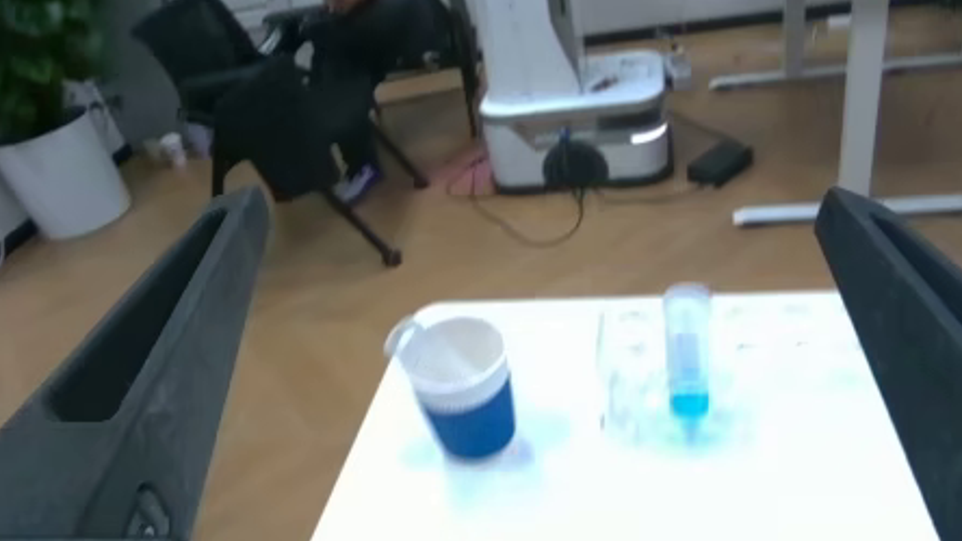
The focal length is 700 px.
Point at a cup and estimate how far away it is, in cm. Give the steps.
Location: (449, 353)
Opposite edges: (432, 324), (506, 446)
Span in pixels = √((506 − 432)² + (446 − 324)²) = 143 px
Real span ≈ 10.4 cm
Depth = focal length × real span ÷ span in pixels = 700 × 10.4 ÷ 143 = 50.9 cm
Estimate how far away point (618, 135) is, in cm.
212.2
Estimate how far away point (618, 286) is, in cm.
178.8
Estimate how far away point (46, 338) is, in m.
2.142
